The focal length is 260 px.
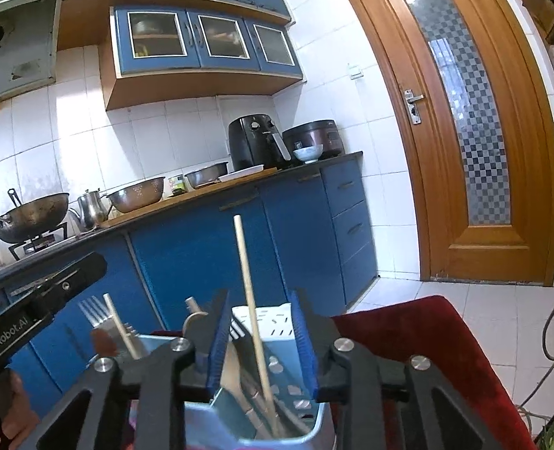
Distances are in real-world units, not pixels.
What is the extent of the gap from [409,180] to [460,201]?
30.5 centimetres

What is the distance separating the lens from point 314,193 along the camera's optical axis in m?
1.122

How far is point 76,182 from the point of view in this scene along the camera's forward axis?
2.814 feet

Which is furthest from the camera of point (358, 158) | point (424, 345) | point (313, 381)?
point (358, 158)

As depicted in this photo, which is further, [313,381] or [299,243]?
[299,243]

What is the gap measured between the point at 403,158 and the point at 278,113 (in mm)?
901

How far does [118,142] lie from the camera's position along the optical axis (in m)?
0.994

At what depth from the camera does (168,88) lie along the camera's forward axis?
101.2 centimetres

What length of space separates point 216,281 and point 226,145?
90.1cm

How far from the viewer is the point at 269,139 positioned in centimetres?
116.0

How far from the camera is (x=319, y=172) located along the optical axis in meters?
1.147

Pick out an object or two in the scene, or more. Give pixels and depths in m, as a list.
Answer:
- blue caddy (259, 445): 0.112 m

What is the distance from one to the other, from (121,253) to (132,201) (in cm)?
22.1

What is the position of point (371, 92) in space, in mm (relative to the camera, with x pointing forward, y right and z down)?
(1227, 525, -722)

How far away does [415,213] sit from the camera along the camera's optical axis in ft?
4.215

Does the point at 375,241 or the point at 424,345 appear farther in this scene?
the point at 375,241

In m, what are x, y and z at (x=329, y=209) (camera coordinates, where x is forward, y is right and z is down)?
(1.196, 0.244, -0.074)

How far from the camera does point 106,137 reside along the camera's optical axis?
3.118 ft
